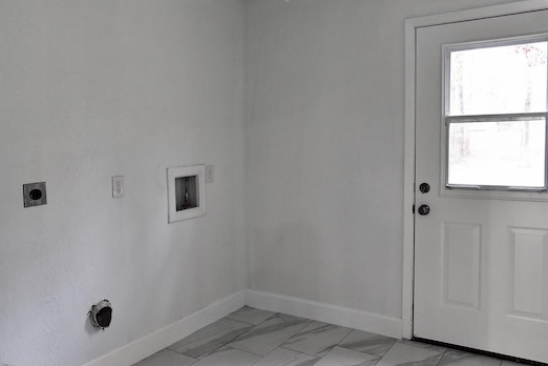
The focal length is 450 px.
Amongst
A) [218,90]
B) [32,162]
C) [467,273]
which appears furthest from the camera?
[218,90]

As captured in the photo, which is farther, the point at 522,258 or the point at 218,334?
the point at 218,334

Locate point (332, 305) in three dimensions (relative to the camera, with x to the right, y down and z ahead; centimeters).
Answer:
(43, 91, 335)

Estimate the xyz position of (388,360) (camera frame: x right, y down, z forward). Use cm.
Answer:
(71, 109, 278)

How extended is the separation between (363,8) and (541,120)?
1346mm

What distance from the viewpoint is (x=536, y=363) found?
103 inches

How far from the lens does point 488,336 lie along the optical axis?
2741mm

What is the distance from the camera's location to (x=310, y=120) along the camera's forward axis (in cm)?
334

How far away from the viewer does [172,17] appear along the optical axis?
9.91ft

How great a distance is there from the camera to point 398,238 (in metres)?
3.02

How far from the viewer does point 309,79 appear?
3310mm

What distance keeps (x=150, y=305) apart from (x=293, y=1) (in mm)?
2372

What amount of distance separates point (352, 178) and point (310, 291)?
3.10 feet

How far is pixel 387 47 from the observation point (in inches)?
117

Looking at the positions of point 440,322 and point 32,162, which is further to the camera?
point 440,322

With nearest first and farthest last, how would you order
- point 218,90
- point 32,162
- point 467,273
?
point 32,162, point 467,273, point 218,90

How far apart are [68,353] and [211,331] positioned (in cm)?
103

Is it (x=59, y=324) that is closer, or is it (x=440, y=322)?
(x=59, y=324)

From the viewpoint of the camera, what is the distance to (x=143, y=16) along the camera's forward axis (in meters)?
2.82

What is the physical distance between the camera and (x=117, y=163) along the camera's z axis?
271 centimetres

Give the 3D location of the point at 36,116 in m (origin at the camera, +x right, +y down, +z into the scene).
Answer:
(-1.19, -0.34, 2.30)

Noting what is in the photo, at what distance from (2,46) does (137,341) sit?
1825 mm

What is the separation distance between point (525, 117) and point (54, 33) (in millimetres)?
2616
